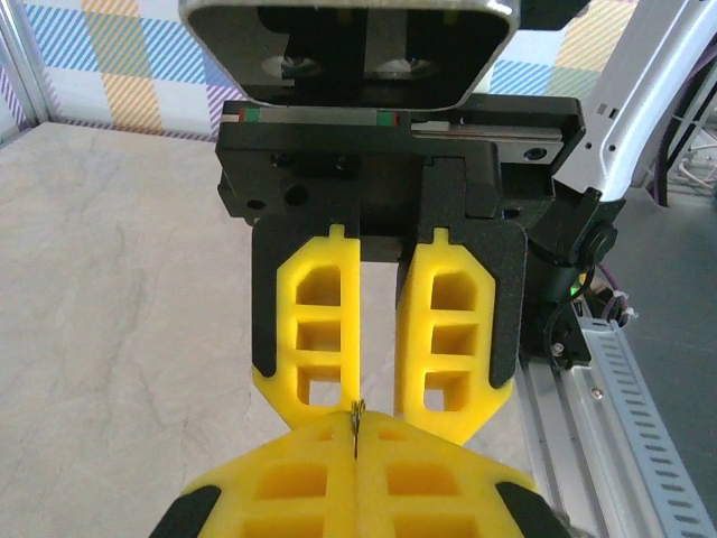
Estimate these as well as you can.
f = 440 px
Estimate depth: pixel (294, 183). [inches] 4.4
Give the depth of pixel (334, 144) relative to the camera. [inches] 4.2
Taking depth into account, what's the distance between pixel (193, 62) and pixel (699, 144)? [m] 0.946
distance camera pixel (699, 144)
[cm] 85.0
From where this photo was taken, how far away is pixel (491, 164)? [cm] 10.7
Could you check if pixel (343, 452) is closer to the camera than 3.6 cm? Nope.
